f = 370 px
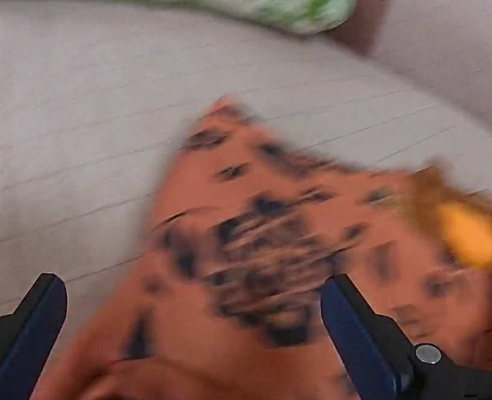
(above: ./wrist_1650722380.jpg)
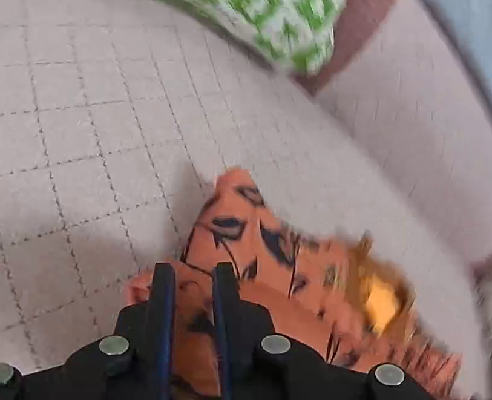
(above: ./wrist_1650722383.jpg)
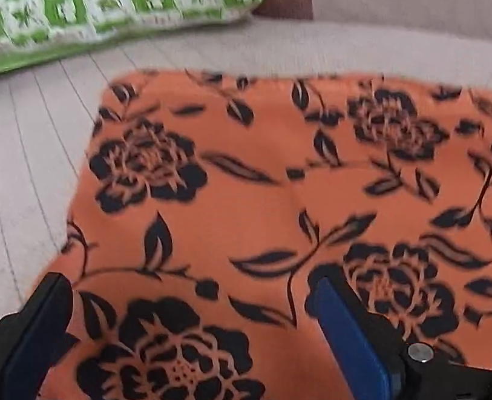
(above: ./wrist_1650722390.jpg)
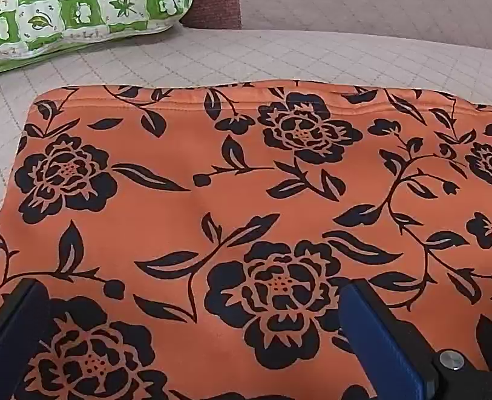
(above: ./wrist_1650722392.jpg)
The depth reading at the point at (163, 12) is 36.6 cm.
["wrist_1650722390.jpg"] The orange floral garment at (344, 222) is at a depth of 19.3 cm.
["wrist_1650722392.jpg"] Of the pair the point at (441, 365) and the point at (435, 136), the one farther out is the point at (435, 136).
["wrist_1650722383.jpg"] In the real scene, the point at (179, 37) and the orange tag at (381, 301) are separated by 31.5 cm, point to point.
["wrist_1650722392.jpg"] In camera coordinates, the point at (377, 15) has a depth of 47.2 cm.
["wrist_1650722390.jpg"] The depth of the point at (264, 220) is 18.9 cm.
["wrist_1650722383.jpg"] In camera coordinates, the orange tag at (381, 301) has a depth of 34.3 cm.
